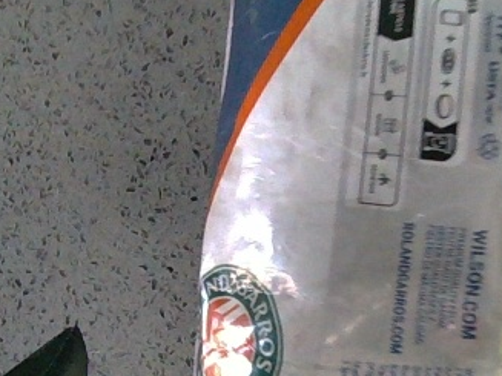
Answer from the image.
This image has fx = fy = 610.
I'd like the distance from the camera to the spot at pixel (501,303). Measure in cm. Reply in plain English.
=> From the lens, the spot at pixel (501,303) is about 9.1 cm away.
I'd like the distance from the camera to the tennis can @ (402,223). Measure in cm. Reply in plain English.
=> From the lens, the tennis can @ (402,223) is about 9.2 cm away.
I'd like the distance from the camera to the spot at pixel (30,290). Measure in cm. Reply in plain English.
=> From the lens, the spot at pixel (30,290) is about 19.8 cm away.
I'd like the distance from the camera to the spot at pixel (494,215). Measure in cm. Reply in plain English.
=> From the lens, the spot at pixel (494,215) is about 9.1 cm away.
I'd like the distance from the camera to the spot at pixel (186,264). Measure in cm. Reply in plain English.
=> From the lens, the spot at pixel (186,264) is about 18.4 cm away.
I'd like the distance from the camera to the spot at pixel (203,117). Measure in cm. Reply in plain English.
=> From the lens, the spot at pixel (203,117) is about 18.6 cm away.
